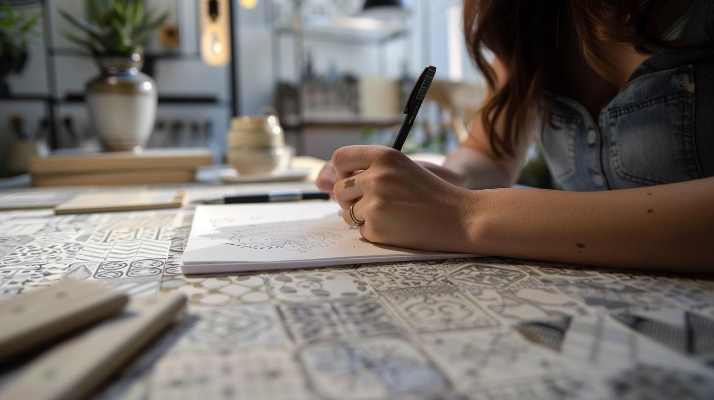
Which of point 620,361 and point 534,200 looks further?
point 534,200

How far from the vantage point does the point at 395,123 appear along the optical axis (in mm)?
3555

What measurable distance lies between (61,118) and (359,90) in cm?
204

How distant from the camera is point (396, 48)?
4145 mm

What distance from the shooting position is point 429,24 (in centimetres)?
392

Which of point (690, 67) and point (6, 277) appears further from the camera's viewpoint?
point (690, 67)

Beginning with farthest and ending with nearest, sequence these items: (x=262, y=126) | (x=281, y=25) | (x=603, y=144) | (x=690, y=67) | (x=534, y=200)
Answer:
(x=281, y=25) → (x=262, y=126) → (x=603, y=144) → (x=690, y=67) → (x=534, y=200)

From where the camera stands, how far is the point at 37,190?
1.02 m

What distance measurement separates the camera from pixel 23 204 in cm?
78

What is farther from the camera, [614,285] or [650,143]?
[650,143]

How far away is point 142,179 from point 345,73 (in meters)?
2.95

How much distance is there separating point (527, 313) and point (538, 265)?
118mm

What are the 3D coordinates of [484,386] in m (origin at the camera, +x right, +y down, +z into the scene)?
(0.06, 0.08, 0.21)

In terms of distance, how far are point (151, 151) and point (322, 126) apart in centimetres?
222

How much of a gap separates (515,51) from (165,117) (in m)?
2.76

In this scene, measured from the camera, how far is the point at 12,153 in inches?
70.8

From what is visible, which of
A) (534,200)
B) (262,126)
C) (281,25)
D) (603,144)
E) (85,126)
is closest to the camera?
(534,200)

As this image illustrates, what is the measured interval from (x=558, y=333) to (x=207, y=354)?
19 cm

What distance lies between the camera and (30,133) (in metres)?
2.67

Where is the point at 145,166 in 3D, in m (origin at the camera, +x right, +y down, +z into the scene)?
(-0.49, -0.08, 1.12)

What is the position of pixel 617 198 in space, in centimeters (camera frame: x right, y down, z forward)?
(22, 0, 40)

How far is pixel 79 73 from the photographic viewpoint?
297cm

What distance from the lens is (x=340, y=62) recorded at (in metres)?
3.91
